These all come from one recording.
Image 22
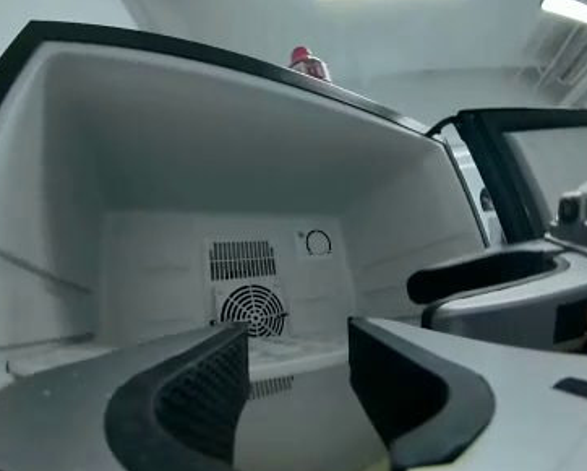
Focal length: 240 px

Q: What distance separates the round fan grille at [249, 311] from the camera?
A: The round fan grille at [249, 311] sits about 30.2 centimetres away.
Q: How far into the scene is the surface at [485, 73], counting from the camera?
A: 264.0 centimetres, roughly.
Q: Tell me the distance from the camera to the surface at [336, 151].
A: Looks like 23.2 centimetres.
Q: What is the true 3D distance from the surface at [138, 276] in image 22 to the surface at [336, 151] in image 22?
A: About 25.9 centimetres.
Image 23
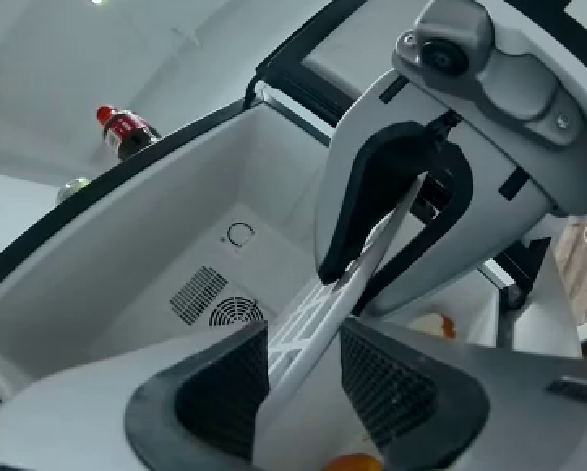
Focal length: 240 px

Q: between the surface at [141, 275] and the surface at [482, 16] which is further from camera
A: Looks like the surface at [141, 275].
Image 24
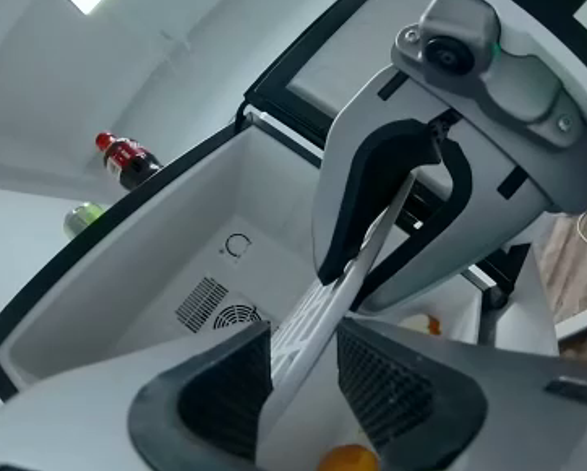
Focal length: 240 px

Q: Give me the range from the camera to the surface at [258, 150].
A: The camera is 32.8 centimetres from the surface at [258, 150].
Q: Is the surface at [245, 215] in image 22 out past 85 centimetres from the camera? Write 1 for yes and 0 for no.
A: 0
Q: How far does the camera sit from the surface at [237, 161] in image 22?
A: That's 22.1 centimetres.
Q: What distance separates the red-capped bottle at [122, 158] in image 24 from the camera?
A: Around 27.8 centimetres.
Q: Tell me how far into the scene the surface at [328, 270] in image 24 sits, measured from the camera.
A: Looks like 13.2 centimetres.
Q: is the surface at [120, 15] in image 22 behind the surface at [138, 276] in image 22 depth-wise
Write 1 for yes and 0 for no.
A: 1
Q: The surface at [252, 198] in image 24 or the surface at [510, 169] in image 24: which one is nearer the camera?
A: The surface at [510, 169] in image 24 is nearer the lens.
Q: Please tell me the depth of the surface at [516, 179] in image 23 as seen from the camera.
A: 9.0 centimetres, roughly.
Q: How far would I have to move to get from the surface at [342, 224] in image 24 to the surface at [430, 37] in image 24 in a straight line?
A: They're about 9.6 centimetres apart.
